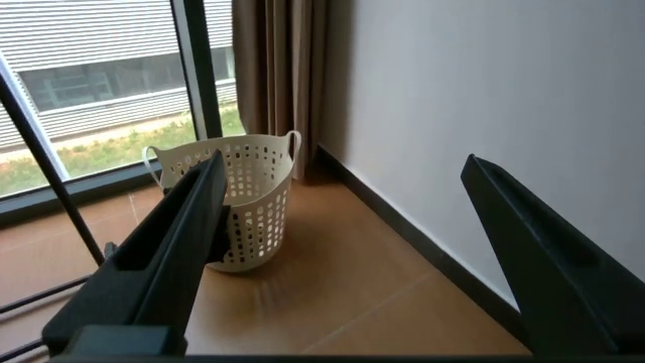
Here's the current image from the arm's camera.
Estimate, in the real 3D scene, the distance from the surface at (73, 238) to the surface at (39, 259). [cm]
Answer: 8.7 cm
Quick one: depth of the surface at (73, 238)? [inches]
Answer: 35.6 in
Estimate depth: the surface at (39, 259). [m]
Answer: 0.840 m
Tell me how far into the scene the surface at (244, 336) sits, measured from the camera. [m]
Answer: 0.718 m
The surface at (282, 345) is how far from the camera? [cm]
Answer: 70.8 cm
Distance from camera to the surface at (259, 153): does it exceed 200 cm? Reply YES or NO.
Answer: NO
